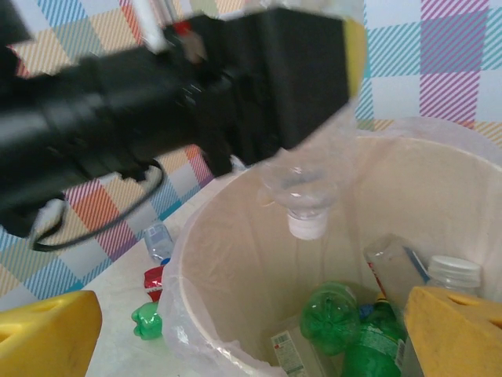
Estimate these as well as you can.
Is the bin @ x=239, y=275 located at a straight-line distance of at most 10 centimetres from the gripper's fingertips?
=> No.
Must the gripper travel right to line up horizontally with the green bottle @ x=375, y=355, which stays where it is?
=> Yes.
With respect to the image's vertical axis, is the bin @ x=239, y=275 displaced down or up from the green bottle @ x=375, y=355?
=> up
